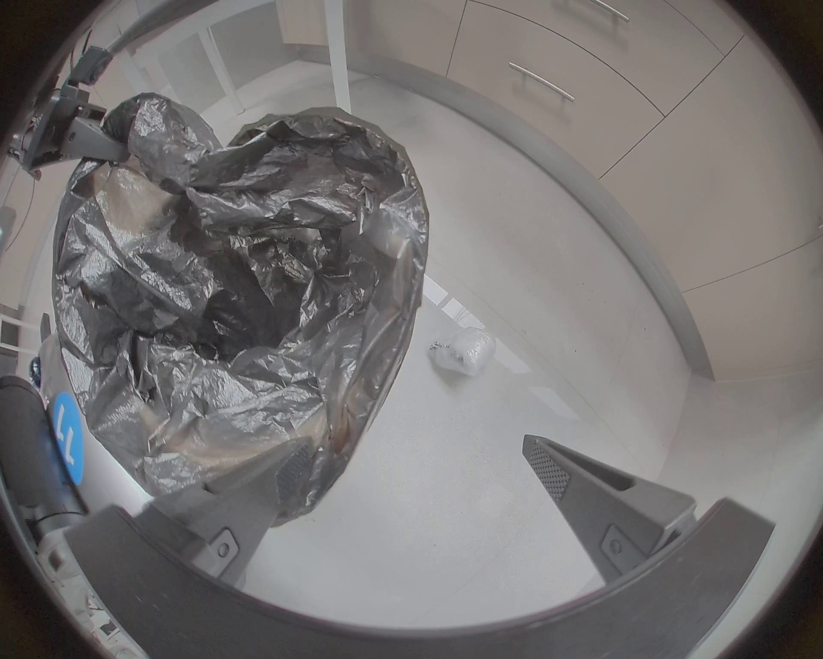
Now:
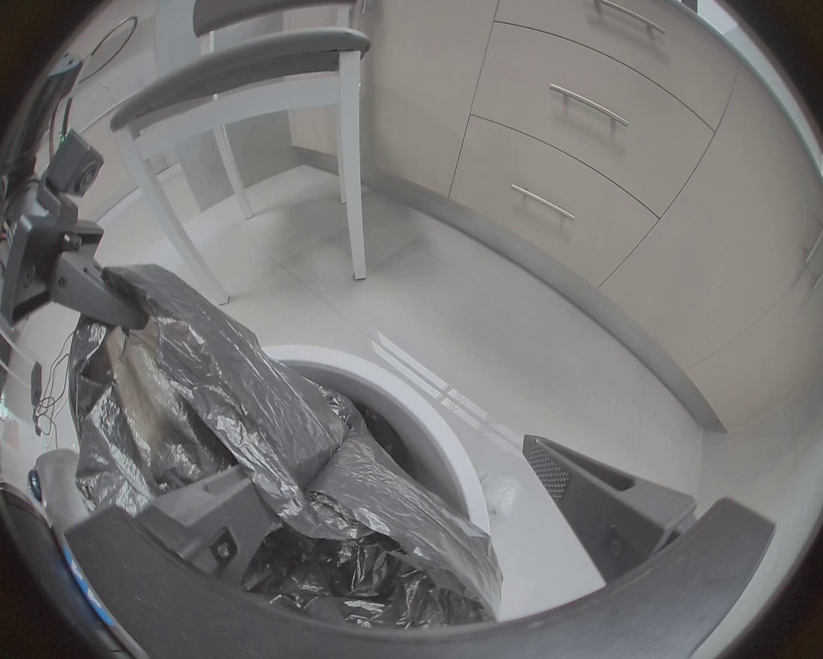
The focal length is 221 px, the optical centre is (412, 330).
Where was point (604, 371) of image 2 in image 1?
[597, 267]
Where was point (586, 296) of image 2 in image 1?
[588, 191]
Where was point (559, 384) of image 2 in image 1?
[545, 264]
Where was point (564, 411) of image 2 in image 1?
[547, 290]
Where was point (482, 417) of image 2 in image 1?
[459, 276]
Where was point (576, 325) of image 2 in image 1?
[574, 218]
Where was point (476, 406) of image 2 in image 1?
[455, 266]
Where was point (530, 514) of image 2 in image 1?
[501, 382]
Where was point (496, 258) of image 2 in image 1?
[496, 141]
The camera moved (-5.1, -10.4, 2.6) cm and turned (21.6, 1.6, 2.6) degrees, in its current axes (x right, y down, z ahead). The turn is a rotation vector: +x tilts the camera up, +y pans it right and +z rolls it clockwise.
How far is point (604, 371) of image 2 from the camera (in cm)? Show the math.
In image 1: (597, 267)
Lens distortion: too large to triangulate
Depth by eye ~ 44.7 cm
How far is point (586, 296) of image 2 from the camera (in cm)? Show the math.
In image 1: (588, 191)
Lens distortion: too large to triangulate
Depth by eye ~ 50.8 cm
